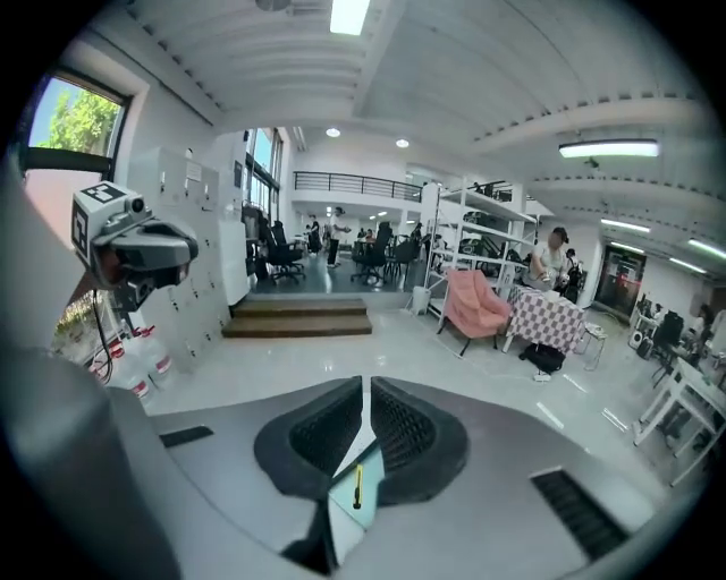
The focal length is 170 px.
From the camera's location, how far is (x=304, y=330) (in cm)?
210.0

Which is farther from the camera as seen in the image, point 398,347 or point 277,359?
point 398,347

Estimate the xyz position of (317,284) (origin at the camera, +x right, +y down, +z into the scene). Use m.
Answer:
(-0.930, -0.132, 3.193)

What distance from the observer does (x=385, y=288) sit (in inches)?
131.63

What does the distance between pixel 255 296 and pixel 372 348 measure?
1987 millimetres

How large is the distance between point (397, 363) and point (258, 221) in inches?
169.30

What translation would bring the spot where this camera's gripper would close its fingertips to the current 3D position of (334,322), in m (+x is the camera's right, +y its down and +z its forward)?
(-0.438, 0.376, 2.250)

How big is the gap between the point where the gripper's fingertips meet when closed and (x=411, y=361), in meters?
1.980

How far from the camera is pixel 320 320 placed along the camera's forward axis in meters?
2.375

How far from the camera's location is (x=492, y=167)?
2.804 metres

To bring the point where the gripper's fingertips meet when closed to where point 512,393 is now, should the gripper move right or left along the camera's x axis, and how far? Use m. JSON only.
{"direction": "right", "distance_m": 1.595}

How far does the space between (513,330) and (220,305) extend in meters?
3.851

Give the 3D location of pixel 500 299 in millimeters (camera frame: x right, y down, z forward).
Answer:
(1952, 113, 2101)

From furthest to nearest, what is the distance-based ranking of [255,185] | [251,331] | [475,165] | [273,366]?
[255,185], [475,165], [251,331], [273,366]

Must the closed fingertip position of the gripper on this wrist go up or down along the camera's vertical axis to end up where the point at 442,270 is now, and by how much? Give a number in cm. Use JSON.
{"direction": "up", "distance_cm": 44.5}

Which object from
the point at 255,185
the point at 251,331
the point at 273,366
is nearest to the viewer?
the point at 273,366

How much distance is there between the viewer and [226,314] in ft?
6.332

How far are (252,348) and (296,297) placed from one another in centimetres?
109.7

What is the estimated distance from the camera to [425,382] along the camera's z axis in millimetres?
1563

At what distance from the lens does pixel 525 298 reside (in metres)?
1.722

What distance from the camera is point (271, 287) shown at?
2.841 meters

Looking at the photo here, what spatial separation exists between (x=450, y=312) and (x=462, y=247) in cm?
132.8

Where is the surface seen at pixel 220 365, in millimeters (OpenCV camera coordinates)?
(-1524, 774, 1396)

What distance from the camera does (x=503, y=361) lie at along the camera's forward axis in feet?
6.048

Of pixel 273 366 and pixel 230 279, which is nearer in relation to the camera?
pixel 273 366

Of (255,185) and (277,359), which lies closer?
(277,359)

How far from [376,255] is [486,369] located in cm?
293.9
